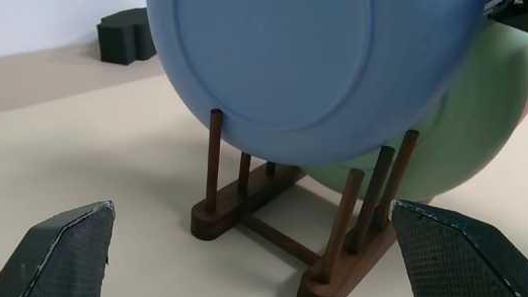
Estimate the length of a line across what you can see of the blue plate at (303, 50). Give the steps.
Physical span ≈ 17.1 cm
Opposite edges: (158, 50), (466, 50)
Apparent span = 466 − 158 = 308 px
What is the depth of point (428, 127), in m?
0.241
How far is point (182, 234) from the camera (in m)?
0.293
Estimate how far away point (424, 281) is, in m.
0.088
